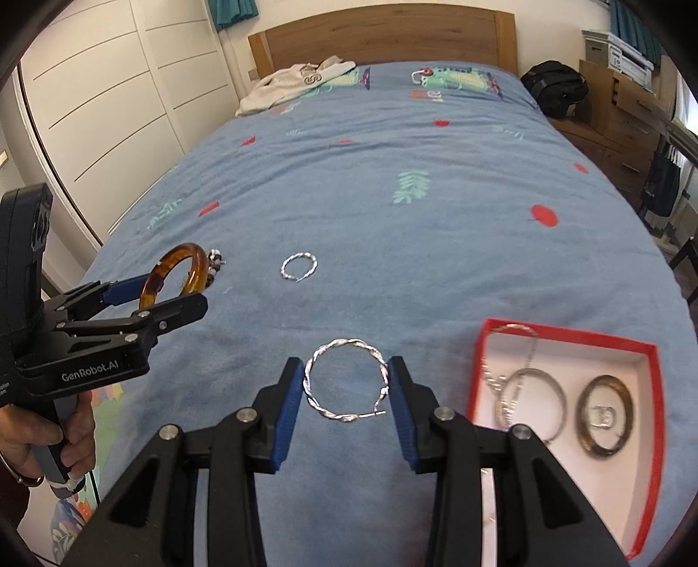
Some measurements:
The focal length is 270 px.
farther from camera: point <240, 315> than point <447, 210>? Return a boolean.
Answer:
False
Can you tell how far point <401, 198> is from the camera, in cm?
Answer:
It's about 34.6 cm away.
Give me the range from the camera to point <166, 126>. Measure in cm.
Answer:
I'd say 96.8 cm.
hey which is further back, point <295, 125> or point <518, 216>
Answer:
Point <295, 125> lies farther out.
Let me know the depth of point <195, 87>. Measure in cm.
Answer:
The camera is 105.6 cm from point <195, 87>.
